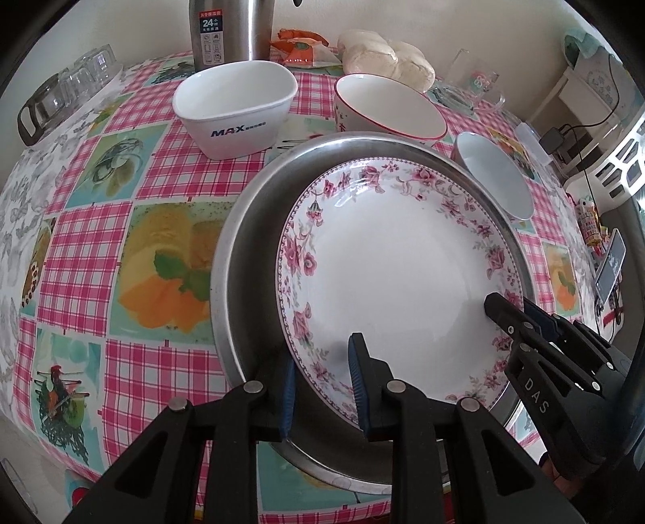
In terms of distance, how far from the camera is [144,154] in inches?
7.42

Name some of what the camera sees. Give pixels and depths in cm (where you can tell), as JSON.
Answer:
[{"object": "wide steel tray", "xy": [241, 257], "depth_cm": 11.0}, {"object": "white square MAX bowl", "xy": [237, 109]}, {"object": "phone", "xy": [610, 265]}]

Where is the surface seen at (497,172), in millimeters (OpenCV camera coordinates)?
(206, -122, 216)

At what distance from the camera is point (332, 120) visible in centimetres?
23.7

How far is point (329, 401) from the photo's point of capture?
3.78 inches

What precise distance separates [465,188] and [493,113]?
43.9cm

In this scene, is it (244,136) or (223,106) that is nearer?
(244,136)

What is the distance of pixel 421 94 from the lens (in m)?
0.195

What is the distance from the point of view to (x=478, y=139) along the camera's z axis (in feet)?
0.672

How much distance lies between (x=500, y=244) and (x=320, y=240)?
14.2 centimetres

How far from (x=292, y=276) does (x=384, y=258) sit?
0.208 feet

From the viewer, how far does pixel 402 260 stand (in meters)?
0.154

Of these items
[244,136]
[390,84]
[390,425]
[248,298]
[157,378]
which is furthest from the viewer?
[390,84]

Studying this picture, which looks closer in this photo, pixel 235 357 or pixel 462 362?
pixel 235 357

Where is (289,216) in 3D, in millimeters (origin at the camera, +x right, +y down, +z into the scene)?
(-16, -30, 118)

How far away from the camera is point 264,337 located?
0.104 meters

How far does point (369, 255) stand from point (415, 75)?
326 mm

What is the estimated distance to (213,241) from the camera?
17.3 cm
